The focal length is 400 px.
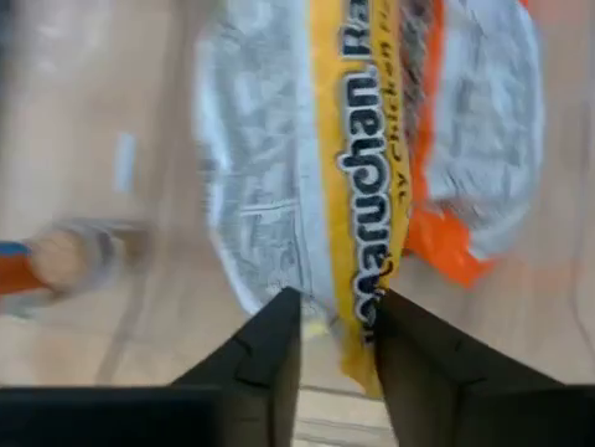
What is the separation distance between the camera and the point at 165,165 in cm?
26.3

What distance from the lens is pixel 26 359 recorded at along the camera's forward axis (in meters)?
0.271

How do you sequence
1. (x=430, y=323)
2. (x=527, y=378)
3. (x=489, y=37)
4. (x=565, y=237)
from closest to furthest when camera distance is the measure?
(x=527, y=378), (x=430, y=323), (x=489, y=37), (x=565, y=237)

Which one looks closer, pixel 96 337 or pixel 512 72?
pixel 512 72

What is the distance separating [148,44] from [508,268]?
26.9cm

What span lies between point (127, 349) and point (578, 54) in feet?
1.090

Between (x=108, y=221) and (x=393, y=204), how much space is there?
0.228 meters

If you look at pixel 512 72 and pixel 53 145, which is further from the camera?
pixel 53 145

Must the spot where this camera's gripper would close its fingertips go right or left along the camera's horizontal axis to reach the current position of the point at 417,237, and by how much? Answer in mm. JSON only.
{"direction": "right", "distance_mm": 33}

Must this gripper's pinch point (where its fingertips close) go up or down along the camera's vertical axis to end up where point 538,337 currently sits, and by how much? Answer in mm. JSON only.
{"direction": "down", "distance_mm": 46}

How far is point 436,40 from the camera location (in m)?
0.139

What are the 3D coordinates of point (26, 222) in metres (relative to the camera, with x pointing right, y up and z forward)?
(-0.188, 0.000, 0.274)

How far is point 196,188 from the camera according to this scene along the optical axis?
0.261 m

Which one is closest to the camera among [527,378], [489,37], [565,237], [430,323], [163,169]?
[527,378]

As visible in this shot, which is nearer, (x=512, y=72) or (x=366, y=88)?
(x=366, y=88)

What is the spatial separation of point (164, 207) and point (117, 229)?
0.032 metres

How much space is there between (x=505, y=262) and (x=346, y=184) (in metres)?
0.183

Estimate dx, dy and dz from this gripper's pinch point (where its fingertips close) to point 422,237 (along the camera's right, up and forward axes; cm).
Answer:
(3.5, 1.5, 3.2)

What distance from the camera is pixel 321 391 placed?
0.247 m

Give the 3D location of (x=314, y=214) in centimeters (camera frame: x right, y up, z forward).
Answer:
(0.4, 0.2, 9.5)

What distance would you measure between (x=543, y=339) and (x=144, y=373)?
24.7cm

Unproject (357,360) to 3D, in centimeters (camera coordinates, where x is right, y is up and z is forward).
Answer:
(1.4, -3.2, 9.3)

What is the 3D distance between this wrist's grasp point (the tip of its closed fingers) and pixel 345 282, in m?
0.018

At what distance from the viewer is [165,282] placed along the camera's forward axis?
261 mm

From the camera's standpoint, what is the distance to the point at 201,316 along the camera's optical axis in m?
0.258

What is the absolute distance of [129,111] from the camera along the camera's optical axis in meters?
0.267

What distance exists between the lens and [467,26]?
14.0 centimetres
